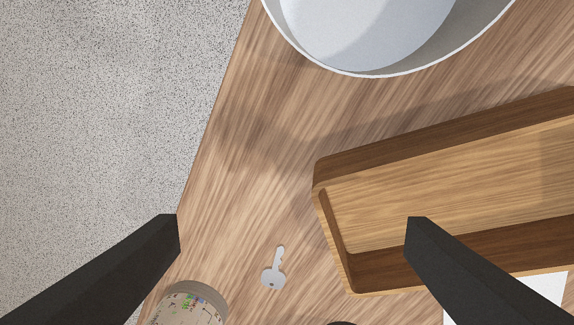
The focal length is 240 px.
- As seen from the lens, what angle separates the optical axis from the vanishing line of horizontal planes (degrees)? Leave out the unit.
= 68
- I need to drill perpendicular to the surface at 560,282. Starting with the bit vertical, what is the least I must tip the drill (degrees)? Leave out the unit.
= 0
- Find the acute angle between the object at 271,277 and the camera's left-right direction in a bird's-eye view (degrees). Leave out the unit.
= 77
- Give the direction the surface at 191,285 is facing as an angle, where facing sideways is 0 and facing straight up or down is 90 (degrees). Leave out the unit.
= 0
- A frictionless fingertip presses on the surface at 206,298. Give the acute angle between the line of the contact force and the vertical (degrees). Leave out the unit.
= 89
